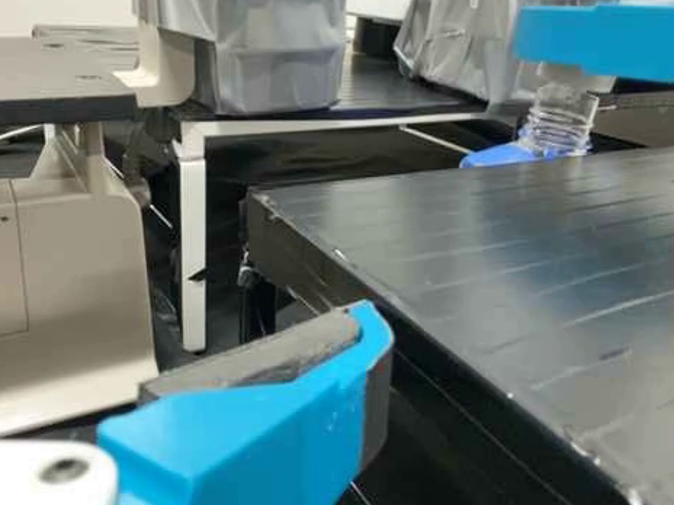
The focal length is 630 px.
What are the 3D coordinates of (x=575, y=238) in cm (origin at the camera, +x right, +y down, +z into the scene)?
(8.4, -0.5, 23.1)

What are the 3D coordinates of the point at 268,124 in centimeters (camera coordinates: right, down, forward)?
(-4.1, -7.7, 37.6)

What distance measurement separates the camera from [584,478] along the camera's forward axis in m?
0.126

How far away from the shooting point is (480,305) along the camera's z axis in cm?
17.9

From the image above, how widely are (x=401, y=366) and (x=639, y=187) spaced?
17.6 cm

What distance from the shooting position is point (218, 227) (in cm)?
58.6

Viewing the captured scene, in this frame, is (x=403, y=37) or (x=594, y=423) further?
(x=403, y=37)

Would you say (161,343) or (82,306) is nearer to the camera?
(82,306)

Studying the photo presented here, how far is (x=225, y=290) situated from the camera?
0.484 meters

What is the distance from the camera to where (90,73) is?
31.6cm

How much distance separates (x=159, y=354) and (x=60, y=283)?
89mm

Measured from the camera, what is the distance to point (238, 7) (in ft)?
1.098

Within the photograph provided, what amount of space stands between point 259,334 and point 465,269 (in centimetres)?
11.0

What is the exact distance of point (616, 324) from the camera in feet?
0.577

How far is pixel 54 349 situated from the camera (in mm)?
342

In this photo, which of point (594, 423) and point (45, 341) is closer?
point (594, 423)

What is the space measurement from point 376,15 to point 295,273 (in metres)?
0.458

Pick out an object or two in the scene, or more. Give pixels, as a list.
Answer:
- small clear bottle (558,124)
